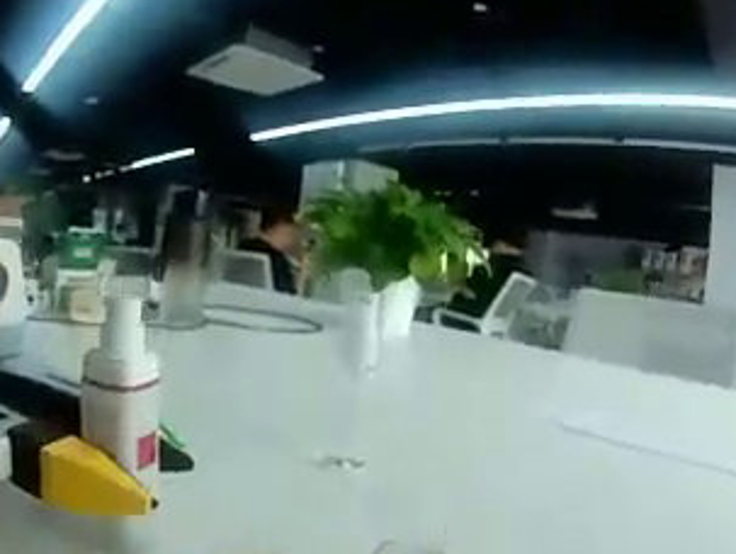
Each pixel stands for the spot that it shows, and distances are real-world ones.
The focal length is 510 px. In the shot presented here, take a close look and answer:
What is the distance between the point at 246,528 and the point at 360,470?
0.380 ft

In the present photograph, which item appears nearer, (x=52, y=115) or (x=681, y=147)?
(x=681, y=147)

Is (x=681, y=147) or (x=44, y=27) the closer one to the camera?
(x=44, y=27)

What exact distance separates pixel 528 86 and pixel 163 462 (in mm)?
4089

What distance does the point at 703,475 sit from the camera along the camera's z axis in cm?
36.2

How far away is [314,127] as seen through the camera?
16.877ft

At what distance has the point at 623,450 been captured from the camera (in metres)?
0.426

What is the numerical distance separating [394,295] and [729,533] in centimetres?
82.4

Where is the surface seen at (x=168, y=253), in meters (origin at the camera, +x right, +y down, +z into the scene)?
(-0.334, -0.042, 0.823)

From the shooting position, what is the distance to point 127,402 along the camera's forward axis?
0.185 m

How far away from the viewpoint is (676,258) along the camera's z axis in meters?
4.727

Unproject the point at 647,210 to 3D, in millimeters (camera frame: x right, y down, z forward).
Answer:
(2968, -755, 4901)

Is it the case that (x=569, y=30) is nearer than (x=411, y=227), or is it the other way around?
(x=411, y=227)

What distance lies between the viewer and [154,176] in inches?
211.85

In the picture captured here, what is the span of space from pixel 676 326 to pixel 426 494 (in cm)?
104.0

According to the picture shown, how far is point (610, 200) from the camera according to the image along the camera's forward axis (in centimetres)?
499.6

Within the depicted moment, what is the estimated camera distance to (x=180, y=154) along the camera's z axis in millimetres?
5327

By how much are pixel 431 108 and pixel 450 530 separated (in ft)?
14.394

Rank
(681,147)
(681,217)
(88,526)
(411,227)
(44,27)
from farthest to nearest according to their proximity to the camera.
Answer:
(681,217) → (681,147) → (44,27) → (411,227) → (88,526)

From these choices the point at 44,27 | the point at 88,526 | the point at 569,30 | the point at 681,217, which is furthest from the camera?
the point at 681,217

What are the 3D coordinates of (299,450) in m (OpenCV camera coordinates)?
(-0.049, 0.125, 0.356)

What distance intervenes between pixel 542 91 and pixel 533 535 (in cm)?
403.5

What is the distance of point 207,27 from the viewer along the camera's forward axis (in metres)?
3.487
